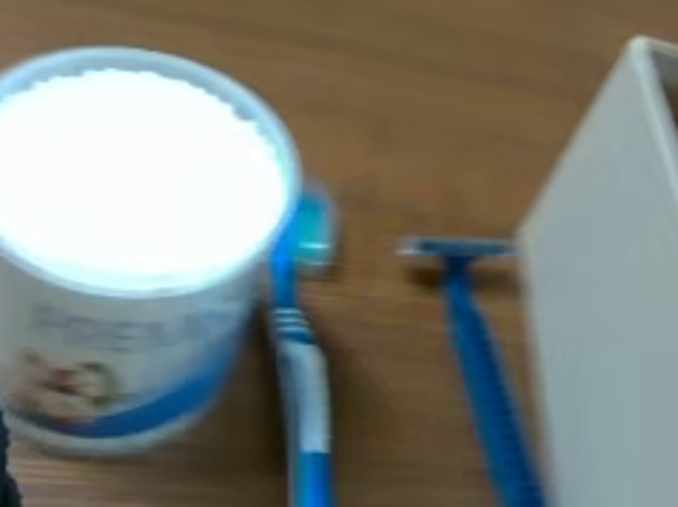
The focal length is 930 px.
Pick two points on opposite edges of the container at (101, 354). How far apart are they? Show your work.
Actual size ≈ 10.9 cm
Opposite edges: (125, 49), (125, 451)
Size in the image = 451 - 49 = 402 px
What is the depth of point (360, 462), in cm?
28.0
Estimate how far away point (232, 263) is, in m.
0.218
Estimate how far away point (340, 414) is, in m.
0.289
